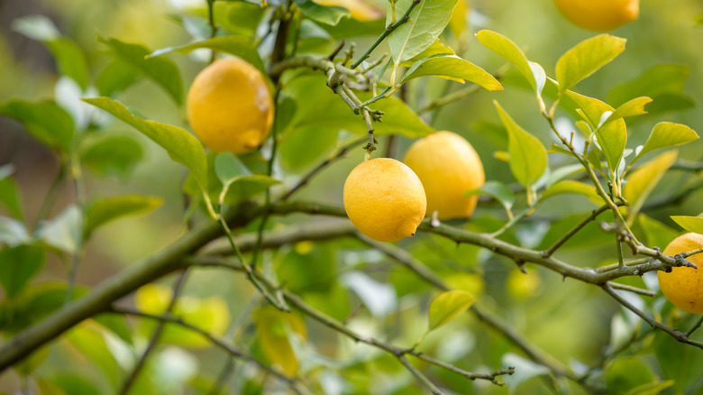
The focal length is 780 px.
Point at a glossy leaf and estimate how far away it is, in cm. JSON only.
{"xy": [163, 138], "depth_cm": 49.0}
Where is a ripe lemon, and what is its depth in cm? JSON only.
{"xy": [230, 106], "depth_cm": 52.9}
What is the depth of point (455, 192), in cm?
58.8
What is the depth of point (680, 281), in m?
0.441
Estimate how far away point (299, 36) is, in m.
0.593
